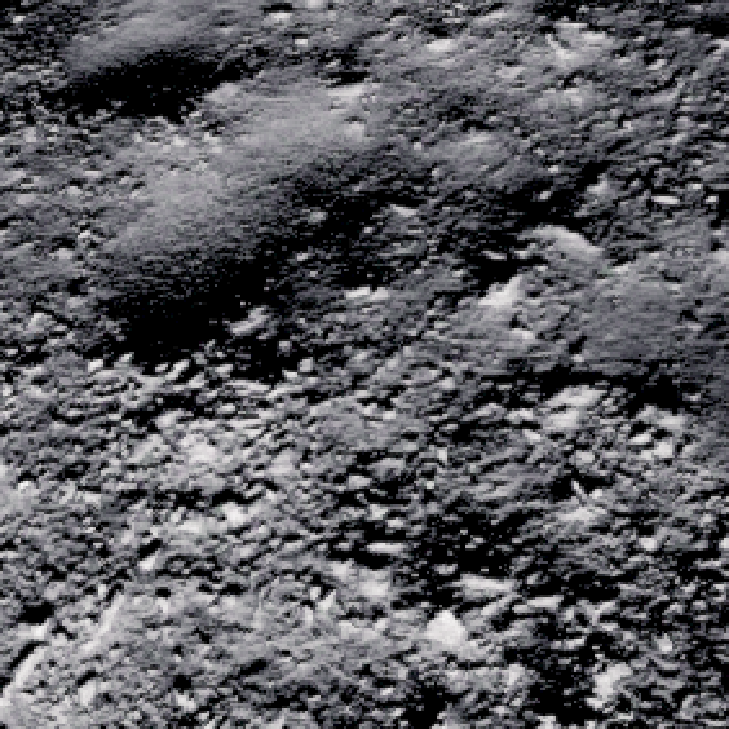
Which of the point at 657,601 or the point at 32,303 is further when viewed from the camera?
the point at 32,303

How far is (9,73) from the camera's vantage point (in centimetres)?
307

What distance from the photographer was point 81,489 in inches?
89.5

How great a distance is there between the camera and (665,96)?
2670 mm

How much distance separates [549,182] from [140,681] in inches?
69.4

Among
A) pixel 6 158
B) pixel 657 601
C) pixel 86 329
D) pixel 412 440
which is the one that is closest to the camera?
pixel 657 601

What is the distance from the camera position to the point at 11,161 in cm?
284

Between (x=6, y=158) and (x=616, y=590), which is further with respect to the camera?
(x=6, y=158)

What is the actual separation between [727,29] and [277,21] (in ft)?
5.10

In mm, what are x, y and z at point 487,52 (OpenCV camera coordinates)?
(427, -1097, 2839)

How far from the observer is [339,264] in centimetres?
250

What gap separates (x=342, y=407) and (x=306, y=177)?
2.69 ft

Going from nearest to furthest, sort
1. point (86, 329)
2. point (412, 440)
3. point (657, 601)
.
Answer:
point (657, 601)
point (412, 440)
point (86, 329)

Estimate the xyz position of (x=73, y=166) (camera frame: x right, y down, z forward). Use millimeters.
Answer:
(-1050, -712, 2797)

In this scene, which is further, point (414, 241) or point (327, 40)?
point (327, 40)

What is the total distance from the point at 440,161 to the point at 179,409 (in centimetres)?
113

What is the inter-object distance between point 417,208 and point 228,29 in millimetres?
1176

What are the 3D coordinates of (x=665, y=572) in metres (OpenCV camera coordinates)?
(0.64, 0.43, 2.08)

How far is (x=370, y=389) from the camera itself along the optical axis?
2313mm

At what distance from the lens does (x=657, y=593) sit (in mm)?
2067

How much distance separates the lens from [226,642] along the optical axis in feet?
6.88

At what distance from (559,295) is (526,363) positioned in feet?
0.75

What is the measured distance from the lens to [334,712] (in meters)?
2.02
